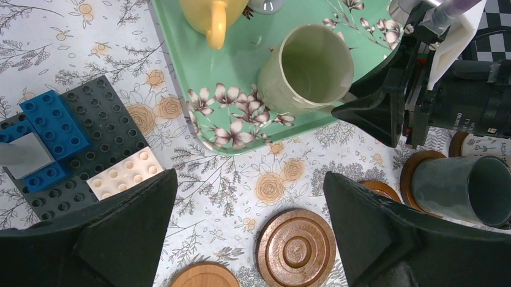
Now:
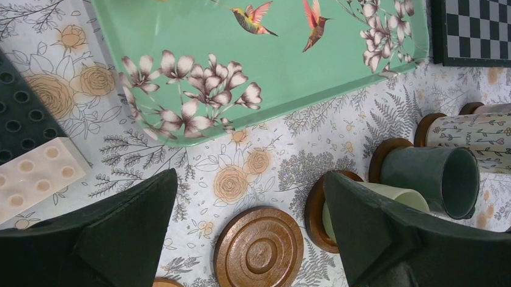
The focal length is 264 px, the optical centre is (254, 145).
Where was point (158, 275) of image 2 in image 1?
[209, 260]
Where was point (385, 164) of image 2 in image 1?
[416, 175]
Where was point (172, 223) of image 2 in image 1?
[223, 218]
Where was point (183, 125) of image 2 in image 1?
[231, 139]
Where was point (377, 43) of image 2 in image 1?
hidden
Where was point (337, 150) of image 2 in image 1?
[366, 161]
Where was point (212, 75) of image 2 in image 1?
[254, 100]
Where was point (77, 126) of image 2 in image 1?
[156, 141]
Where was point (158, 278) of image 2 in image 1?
[210, 262]
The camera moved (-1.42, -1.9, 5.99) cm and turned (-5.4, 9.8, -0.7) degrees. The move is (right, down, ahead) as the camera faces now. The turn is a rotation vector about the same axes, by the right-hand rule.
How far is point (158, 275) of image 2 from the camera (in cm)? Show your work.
Match in image 1: (209, 260)
Lens distortion: small
Without the rotation = (209, 260) rotated by (5.4, -9.8, 0.7) degrees = (162, 235)
Shift in y = 235 - 275 = -40 px
Pixels from centre = 235 - 145 = 90 px
Depth = (focal length · move down - pixels from centre · move ahead) / shift = (264 · (-1.9) - 90 · 5.99) / (-40) = (-501.6 - 539.1) / (-40) = -1040.7 / (-40) = 26.0 cm
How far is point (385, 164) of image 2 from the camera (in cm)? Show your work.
Match in image 1: (416, 175)
Lens distortion: small
Without the rotation = (416, 175) rotated by (5.4, -9.8, 0.7) degrees = (358, 150)
Shift in x = 358 - 385 = -27 px
Pixels from centre = 358 - 254 = 104 px
Depth = (focal length · move right - pixels from centre · move ahead) / shift = (264 · (-1.42) - 104 · 5.99) / (-27) = (-374.88 - 622.96) / (-27) = -997.84 / (-27) = 37.0 cm
